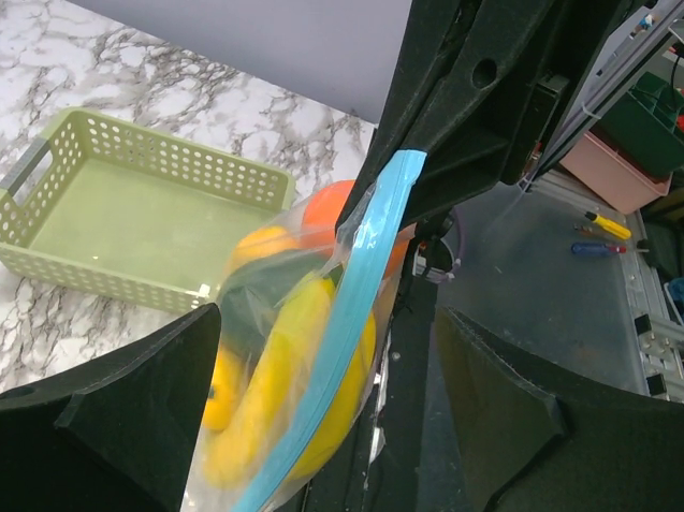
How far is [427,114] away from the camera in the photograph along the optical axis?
152 mm

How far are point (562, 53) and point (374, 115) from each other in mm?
703

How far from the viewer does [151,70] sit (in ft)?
2.340

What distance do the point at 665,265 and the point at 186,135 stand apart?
0.958 meters

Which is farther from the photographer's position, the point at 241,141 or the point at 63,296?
the point at 241,141

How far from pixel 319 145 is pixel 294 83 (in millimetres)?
168

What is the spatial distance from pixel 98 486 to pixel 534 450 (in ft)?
0.258

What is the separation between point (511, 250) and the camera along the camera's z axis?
2.408ft

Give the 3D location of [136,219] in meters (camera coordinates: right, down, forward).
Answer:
(-0.270, -0.048, 0.555)

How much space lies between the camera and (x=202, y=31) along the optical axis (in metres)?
0.762

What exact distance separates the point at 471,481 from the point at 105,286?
1.505 ft

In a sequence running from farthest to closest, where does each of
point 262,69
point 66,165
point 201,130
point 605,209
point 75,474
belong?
1. point 605,209
2. point 262,69
3. point 201,130
4. point 66,165
5. point 75,474

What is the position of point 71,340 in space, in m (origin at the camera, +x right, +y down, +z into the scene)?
(-0.296, 0.093, 0.457)

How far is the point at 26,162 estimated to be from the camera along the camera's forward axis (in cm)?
46.0

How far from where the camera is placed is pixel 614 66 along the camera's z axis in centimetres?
63.7

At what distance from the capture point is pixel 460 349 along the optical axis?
11.9 centimetres

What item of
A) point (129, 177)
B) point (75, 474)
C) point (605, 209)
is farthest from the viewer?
point (605, 209)

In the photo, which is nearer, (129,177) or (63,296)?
(63,296)

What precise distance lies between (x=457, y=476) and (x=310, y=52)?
2.331 ft

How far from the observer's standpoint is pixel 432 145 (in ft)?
0.500

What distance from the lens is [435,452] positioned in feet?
1.668

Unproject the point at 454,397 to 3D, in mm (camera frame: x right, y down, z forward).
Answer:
(34, 43, 125)

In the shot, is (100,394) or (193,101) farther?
(193,101)
